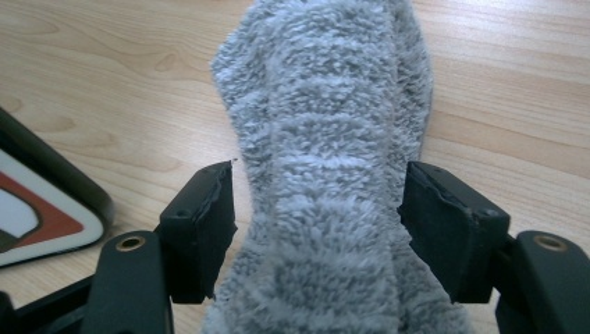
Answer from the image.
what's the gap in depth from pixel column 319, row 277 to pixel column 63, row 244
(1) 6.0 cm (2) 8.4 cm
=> 1
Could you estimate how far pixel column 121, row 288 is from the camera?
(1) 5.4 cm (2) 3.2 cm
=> 1
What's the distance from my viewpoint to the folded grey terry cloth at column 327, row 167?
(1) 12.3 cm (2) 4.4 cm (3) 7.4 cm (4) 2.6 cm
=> 3
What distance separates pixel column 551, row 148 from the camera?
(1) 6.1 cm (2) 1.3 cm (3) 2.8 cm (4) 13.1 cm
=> 4
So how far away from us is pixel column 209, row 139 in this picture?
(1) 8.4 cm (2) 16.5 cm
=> 2
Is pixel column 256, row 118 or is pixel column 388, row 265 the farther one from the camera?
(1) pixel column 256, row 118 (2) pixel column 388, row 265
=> 1
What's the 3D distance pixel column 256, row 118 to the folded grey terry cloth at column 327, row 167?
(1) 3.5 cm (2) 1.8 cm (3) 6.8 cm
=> 1
